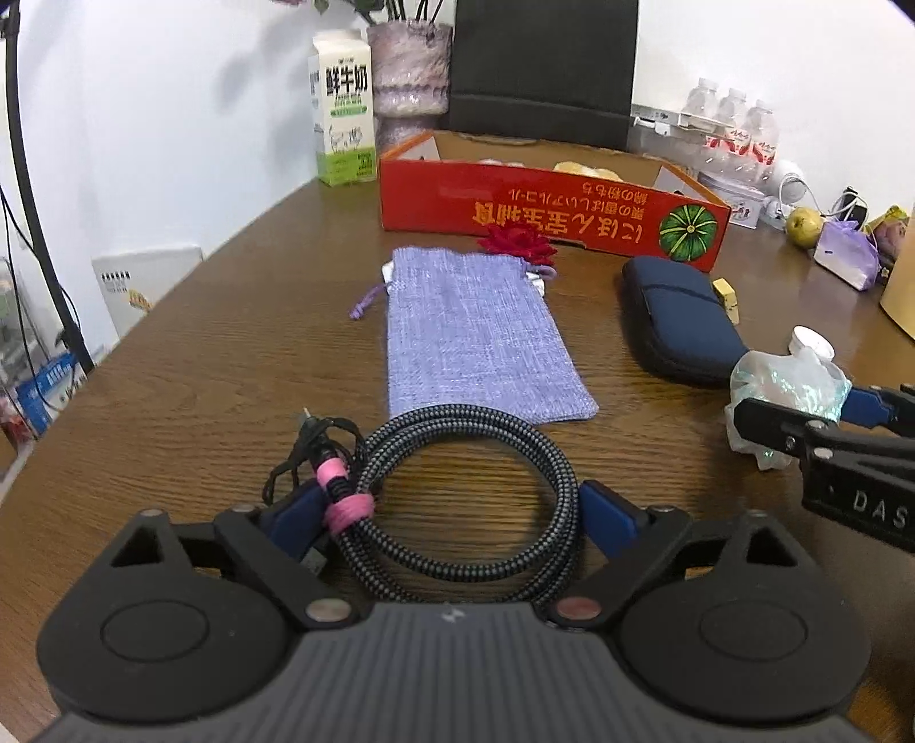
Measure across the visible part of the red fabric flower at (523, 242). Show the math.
Physical size ≈ 5.5 cm
Opposite edges: (485, 232), (556, 251)
Size in pixels = √((556 − 485)² + (251 − 232)²) = 73 px
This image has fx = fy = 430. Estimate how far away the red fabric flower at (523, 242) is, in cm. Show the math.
Depth = focal length × physical size ÷ size in pixels = 430 × 5.5 ÷ 73 = 32.4 cm
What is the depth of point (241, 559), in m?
0.070
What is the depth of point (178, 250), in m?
0.772
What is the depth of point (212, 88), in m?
0.556
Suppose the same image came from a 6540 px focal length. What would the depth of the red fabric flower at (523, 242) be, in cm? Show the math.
Depth = focal length × physical size ÷ size in pixels = 6540 × 5.5 ÷ 73 = 492.7 cm
